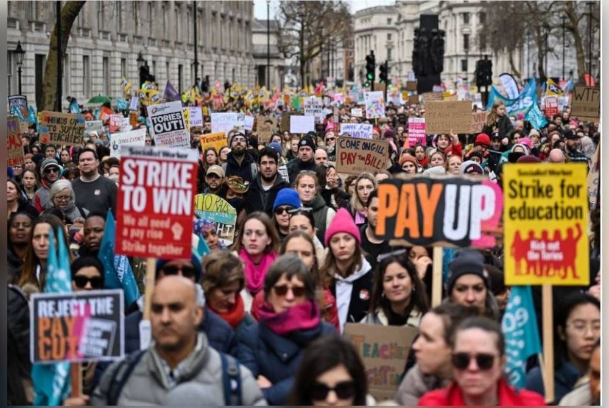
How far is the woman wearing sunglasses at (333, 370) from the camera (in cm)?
499.2
